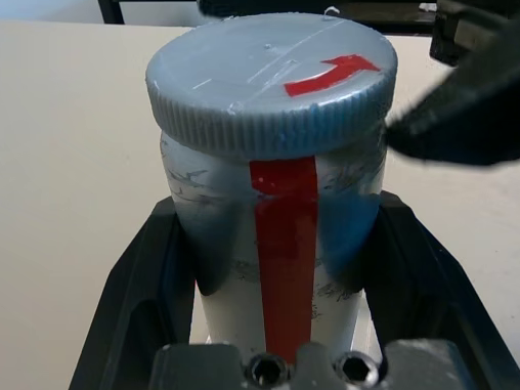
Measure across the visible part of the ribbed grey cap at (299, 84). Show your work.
Actual span ≈ 4.7 cm
Edges: (149, 92), (394, 80)
Span in pixels = √((394 − 149)² + (92 − 80)²) = 245 px
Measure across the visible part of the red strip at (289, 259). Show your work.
Actual span ≈ 1.2 cm
Edges: (259, 262), (314, 257)
Span in pixels = √((314 − 259)² + (262 − 257)²) = 55 px
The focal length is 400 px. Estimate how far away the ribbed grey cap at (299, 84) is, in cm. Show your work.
Distance = focal length × actual span / span in pixels = 400 × 4.7 / 245 = 7.7 cm
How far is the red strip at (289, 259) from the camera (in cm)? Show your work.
Distance = focal length × actual span / span in pixels = 400 × 1.2 / 55 = 8.7 cm
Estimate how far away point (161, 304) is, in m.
0.078
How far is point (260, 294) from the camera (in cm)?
9.5
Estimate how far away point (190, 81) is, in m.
0.077
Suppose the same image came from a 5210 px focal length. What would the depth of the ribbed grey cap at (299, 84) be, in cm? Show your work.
Distance = focal length × actual span / span in pixels = 5210 × 4.7 / 245 = 99.9 cm
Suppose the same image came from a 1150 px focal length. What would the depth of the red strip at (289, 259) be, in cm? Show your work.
Distance = focal length × actual span / span in pixels = 1150 × 1.2 / 55 = 25.1 cm
